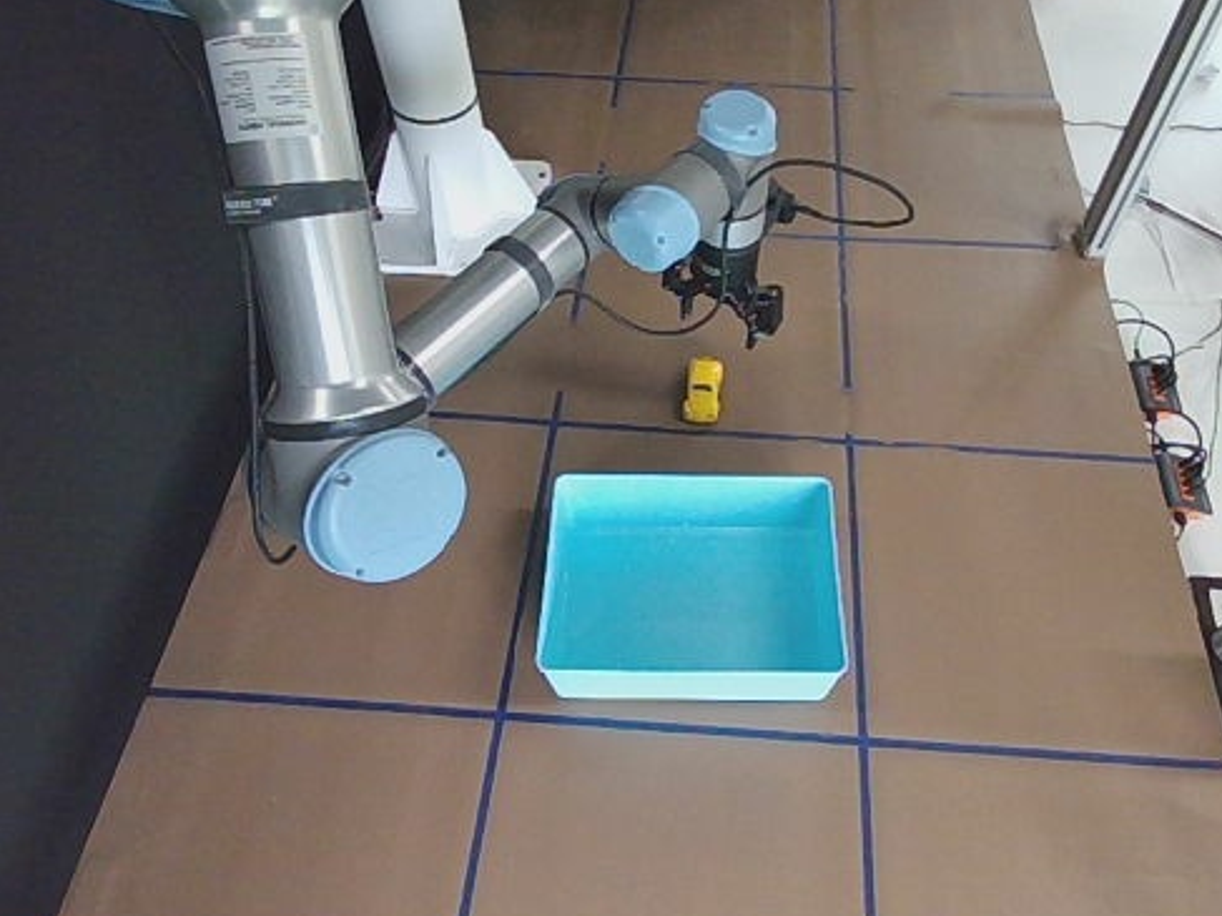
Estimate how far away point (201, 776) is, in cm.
98.6
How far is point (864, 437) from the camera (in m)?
1.244
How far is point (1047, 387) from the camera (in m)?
1.293
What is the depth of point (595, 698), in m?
1.031
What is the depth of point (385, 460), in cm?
64.2
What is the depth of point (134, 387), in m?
1.121
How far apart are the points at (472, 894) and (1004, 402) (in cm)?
90.3
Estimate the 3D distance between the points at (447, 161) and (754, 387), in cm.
54.7
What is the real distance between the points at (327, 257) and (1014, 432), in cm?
93.9
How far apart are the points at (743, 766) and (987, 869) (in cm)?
26.2
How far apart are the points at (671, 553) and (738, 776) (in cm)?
27.5
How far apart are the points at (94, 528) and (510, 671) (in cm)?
50.7
